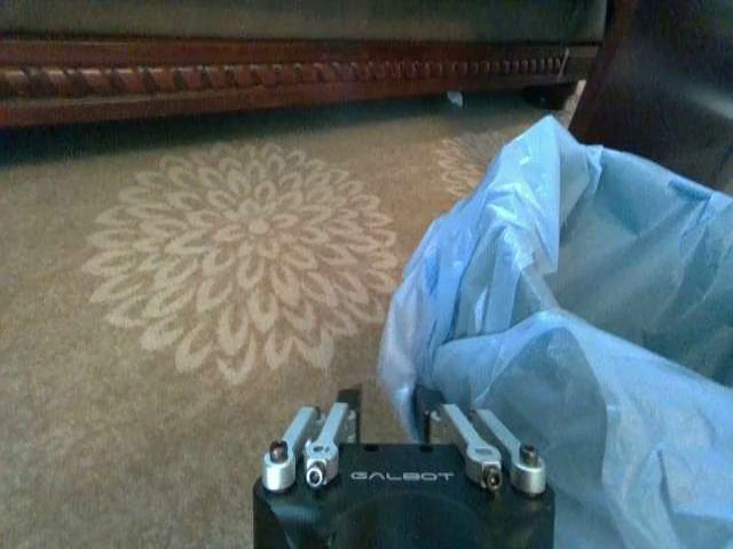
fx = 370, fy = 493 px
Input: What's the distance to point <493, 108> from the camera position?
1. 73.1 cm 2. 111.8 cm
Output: 2
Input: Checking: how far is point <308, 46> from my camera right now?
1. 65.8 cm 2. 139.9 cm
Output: 1
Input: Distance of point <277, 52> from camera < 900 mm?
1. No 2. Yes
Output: 2
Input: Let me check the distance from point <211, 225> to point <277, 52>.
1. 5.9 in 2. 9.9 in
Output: 2
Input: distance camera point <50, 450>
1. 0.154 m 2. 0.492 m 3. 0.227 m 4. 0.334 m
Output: 4
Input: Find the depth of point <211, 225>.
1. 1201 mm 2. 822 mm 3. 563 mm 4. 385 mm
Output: 3
